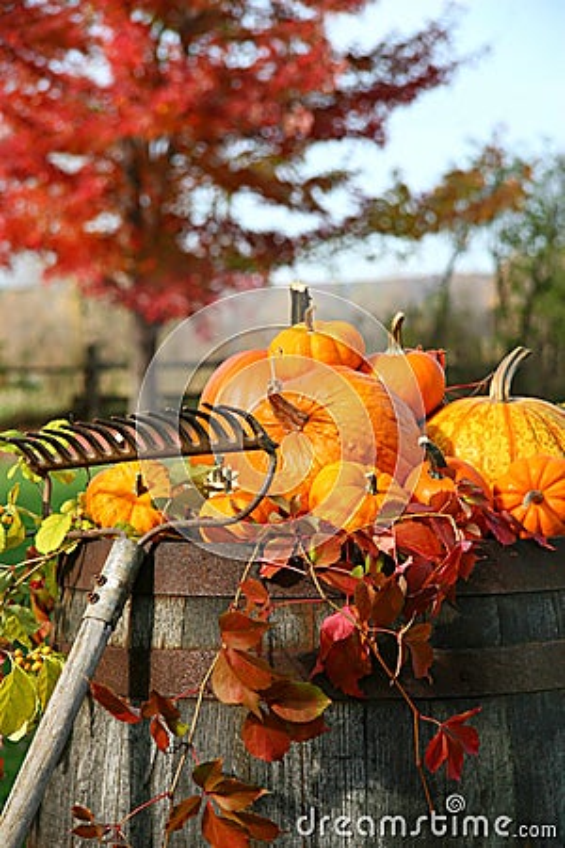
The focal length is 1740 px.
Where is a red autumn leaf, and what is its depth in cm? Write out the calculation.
Pixel: (452, 745)
Edges: (435, 769), (475, 707)
Span in the image = √((475 − 435)² + (769 − 707)²) = 74 px
True span ≈ 7.3 cm
Depth = focal length × true span ÷ span in the image = 1740 × 7.3 ÷ 74 = 171.6 cm
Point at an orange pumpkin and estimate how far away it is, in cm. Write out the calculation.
Pixel: (330, 428)
Edges: (230, 458), (413, 415)
Span in the image = √((413 − 230)² + (458 − 415)²) = 188 px
True span ≈ 20.3 cm
Depth = focal length × true span ÷ span in the image = 1740 × 20.3 ÷ 188 = 187.9 cm
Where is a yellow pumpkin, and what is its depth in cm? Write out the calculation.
Pixel: (129, 494)
Edges: (85, 509), (170, 483)
Span in the image = √((170 − 85)² + (509 − 483)²) = 89 px
True span ≈ 9.8 cm
Depth = focal length × true span ÷ span in the image = 1740 × 9.8 ÷ 89 = 191.6 cm
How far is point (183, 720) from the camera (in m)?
1.774
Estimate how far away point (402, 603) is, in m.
1.709
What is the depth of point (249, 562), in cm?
176.4
